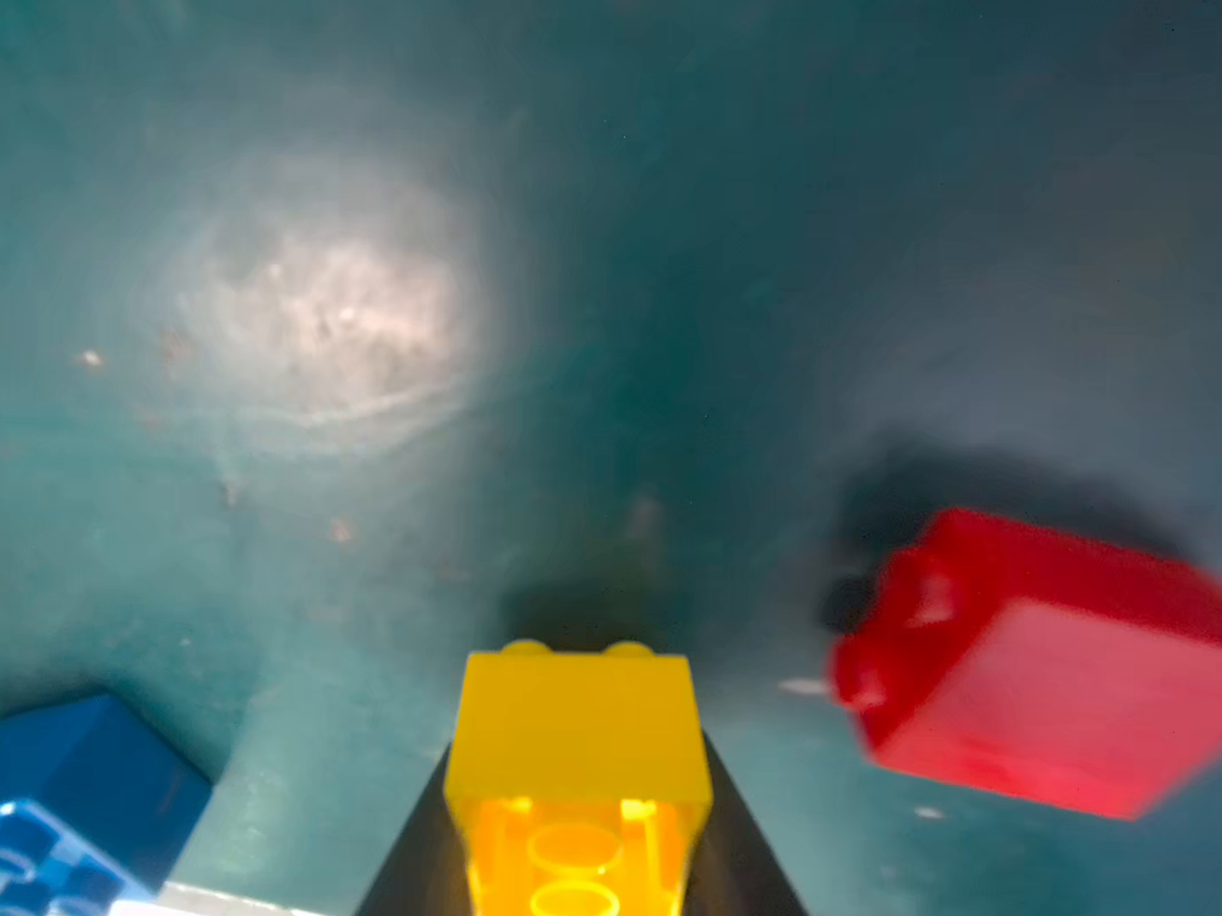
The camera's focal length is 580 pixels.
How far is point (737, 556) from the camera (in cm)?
8.5
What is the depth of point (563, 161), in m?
0.060
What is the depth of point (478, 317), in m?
0.069
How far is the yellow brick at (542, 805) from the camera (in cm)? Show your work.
Real size ≈ 3.3 cm
Opposite edges: (448, 803), (709, 809)
Size in pixels = √((709 − 448)² + (809 − 803)²) = 261 px
Distance from the camera = focal length × real size / size in pixels = 580 × 3.3 / 261 = 7.3 cm
